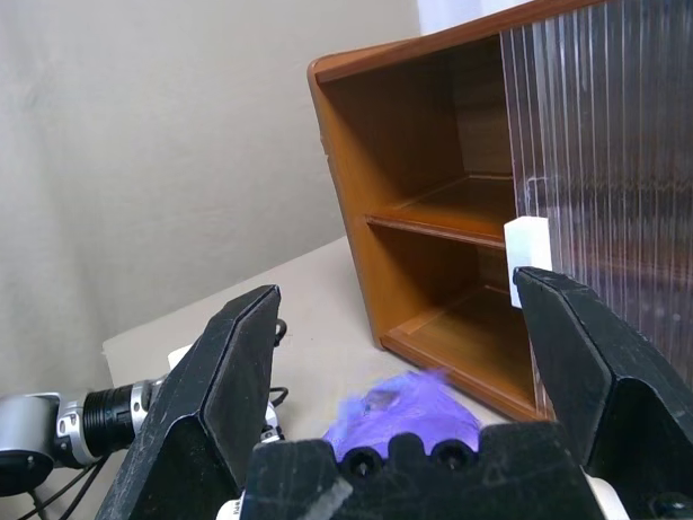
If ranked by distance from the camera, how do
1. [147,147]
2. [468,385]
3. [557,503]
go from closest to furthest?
1. [557,503]
2. [468,385]
3. [147,147]

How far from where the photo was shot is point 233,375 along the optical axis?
75 millimetres

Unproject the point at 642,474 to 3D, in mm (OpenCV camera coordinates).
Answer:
(44, 32, 65)

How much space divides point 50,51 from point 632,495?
2.479ft

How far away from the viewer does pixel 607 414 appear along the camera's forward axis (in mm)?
69

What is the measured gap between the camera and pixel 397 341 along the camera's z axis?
41.5 cm

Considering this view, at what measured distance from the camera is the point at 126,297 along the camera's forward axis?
0.713 meters

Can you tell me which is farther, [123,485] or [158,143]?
[158,143]

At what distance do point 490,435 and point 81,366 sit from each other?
782mm

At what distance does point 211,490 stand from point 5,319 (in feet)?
2.382

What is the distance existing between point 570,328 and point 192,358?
67 mm

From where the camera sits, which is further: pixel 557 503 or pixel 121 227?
pixel 121 227

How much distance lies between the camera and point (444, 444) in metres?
0.062

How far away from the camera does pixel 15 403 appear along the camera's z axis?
295mm

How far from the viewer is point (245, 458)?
7.5cm

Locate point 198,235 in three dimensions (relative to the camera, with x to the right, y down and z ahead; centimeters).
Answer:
(-24.9, -4.2, 74.9)

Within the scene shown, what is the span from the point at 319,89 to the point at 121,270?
1.683 feet

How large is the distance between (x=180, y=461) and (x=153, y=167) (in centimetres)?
71.1

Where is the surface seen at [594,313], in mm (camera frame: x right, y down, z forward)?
(44, 9, 79)

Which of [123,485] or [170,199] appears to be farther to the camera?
[170,199]

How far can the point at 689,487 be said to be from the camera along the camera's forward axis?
0.056 metres

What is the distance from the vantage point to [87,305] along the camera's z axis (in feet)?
2.235

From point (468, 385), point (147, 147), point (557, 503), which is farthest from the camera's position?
point (147, 147)
